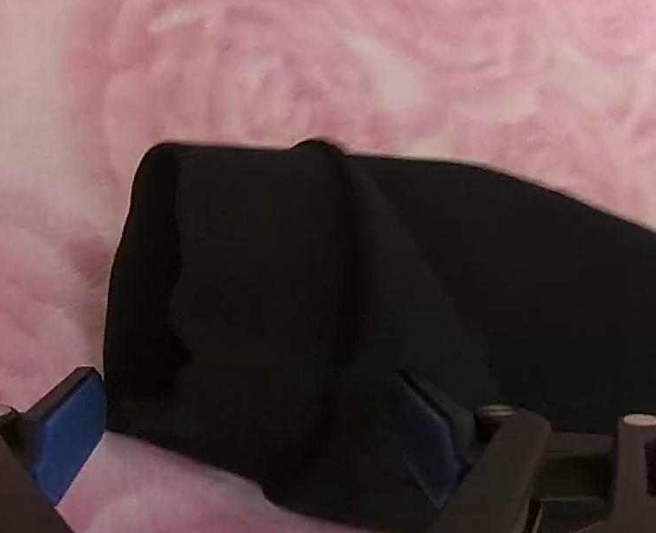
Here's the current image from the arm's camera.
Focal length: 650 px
Input: Which one is farther, camera-wise: pixel (445,174) or pixel (137,268)?
Output: Pixel (445,174).
Input: How much is the distance from pixel (496,141) to pixel (557,159)?
Output: 3.3 cm.
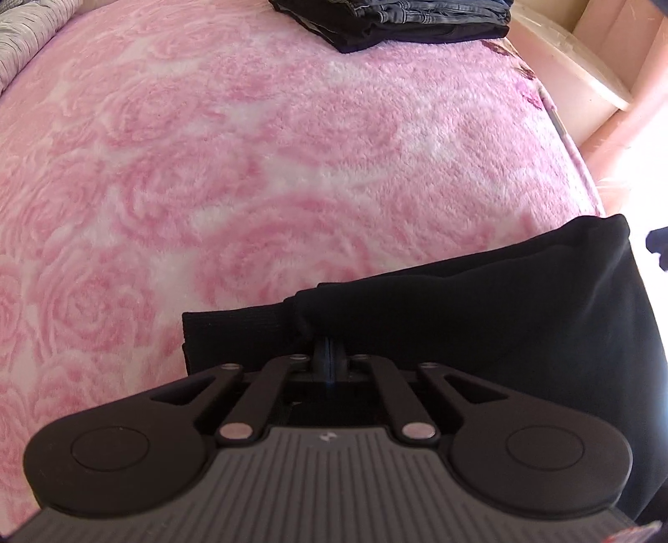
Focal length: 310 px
Input: Which one is farther, camera-wise: pixel (246,59) or pixel (134,261)?
Output: Pixel (246,59).
Input: How much is the distance from pixel (205,303) to pixel (233,179)?
Output: 10.3 cm.
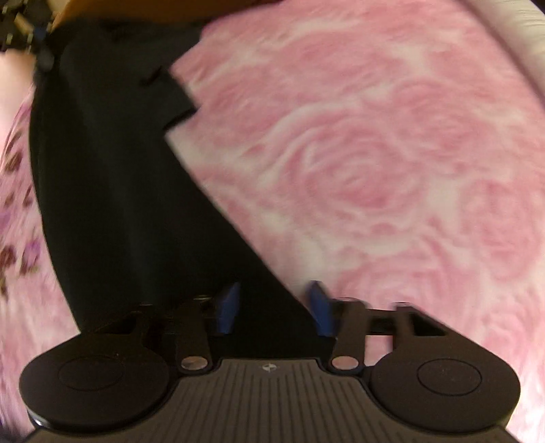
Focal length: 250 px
Input: Which one is farther, camera-wise: pixel (204,157) or pixel (172,220)?
Output: Pixel (204,157).
Input: How much is the distance from pixel (218,325) to pixel (343,214)?
Output: 12.2 cm.
